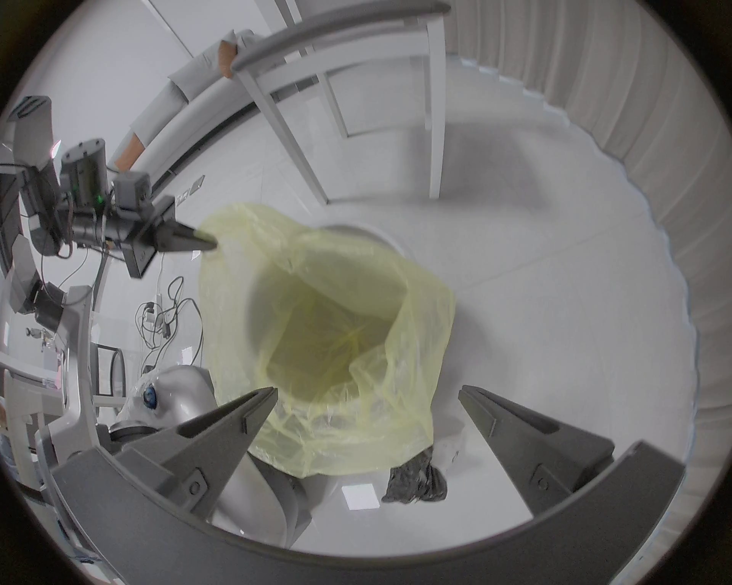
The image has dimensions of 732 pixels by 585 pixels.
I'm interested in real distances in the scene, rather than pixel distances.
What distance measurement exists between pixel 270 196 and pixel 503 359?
88.3cm

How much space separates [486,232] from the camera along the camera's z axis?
42.6 centimetres

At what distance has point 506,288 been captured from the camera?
1.243 ft

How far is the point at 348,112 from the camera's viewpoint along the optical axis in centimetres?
76.0

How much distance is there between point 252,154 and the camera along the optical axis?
0.854 meters

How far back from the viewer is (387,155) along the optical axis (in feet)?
1.932

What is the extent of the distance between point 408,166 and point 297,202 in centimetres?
38.1

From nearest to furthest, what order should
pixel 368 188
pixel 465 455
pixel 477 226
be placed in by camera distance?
1. pixel 465 455
2. pixel 477 226
3. pixel 368 188

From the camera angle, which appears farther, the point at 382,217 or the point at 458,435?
the point at 382,217

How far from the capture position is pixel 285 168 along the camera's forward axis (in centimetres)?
70.8

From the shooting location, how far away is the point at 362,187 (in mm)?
568

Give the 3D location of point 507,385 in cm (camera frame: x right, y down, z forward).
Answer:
(28.6, 18.6, 32.4)

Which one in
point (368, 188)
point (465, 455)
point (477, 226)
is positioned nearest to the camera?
point (465, 455)

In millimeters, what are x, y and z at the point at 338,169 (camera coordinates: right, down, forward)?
(-93, -432, 624)

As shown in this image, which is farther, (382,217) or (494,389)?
(382,217)

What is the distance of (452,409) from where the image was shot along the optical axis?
0.341 m

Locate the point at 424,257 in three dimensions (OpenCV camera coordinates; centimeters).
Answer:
(13.9, -8.2, 44.9)

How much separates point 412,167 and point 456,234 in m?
0.278

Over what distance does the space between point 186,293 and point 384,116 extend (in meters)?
1.123

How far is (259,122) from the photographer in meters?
1.040

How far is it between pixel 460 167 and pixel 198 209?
1237mm

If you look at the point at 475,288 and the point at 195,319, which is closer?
the point at 475,288

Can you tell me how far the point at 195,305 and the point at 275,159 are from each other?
71.7 cm
